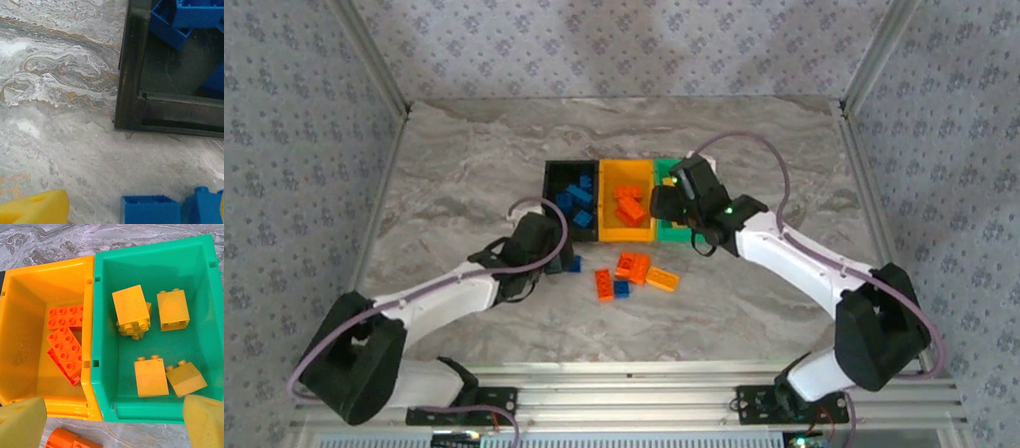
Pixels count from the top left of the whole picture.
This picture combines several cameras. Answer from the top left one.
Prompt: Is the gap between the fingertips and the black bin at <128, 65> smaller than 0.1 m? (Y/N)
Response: Y

